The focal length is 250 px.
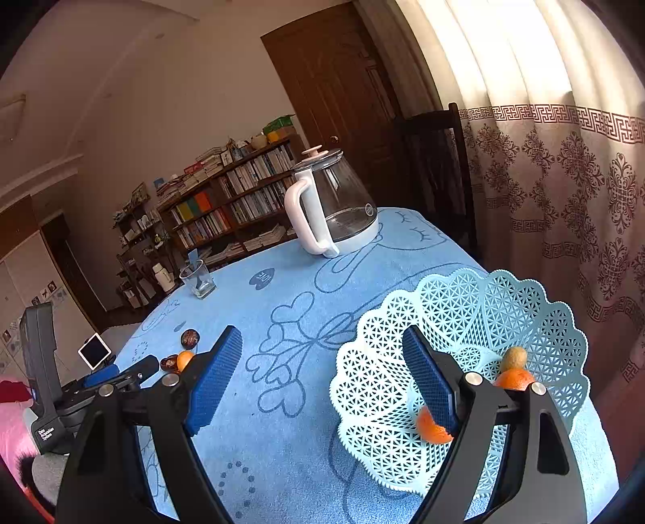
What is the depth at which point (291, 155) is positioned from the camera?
5.777ft

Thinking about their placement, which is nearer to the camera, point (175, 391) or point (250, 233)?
point (175, 391)

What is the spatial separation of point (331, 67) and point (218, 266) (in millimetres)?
2093

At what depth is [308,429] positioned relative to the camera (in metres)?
0.198

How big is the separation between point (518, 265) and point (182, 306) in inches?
43.30

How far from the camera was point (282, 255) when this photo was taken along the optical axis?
57.3 centimetres

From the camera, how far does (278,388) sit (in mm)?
256

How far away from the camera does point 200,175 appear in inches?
73.84

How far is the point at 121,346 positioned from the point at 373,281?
1.831m

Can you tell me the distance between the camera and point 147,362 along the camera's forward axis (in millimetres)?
182

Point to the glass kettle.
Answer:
[333,202]

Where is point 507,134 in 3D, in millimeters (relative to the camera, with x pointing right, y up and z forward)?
(583, 403, 525)

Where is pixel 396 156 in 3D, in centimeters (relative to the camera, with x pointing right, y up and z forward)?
(60.4, 85.5, 178.2)

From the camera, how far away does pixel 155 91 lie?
65.71 inches

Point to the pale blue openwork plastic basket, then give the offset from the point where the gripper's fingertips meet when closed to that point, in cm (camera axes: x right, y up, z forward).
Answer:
[476, 306], offset (15.8, -0.7, 8.5)

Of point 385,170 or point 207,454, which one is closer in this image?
point 207,454

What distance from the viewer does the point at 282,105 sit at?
1.696 meters

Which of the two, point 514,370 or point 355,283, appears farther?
point 355,283

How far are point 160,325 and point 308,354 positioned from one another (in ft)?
1.428
